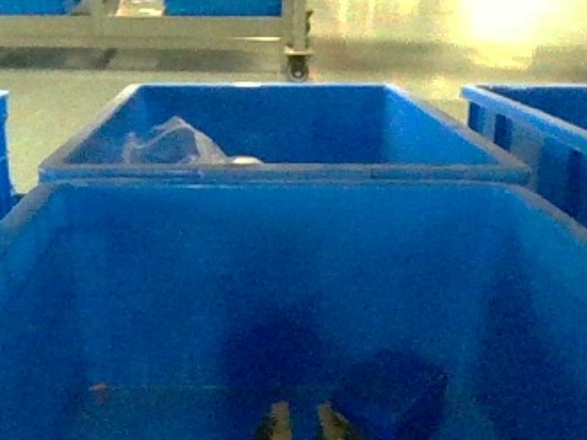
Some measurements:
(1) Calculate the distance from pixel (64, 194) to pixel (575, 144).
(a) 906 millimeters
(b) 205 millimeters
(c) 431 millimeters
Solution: c
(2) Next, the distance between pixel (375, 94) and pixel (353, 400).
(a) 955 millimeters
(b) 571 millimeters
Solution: b
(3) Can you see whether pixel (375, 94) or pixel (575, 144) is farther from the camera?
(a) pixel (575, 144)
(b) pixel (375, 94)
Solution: b
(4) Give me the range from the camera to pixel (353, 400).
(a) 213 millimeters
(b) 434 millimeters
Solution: b
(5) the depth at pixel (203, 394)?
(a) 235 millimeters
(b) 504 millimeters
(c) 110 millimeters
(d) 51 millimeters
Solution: b
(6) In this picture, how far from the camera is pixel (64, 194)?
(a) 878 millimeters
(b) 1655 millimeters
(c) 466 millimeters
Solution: c
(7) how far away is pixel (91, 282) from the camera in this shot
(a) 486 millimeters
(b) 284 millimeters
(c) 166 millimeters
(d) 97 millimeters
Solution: a
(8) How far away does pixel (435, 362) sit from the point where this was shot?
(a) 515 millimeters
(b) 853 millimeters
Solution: a
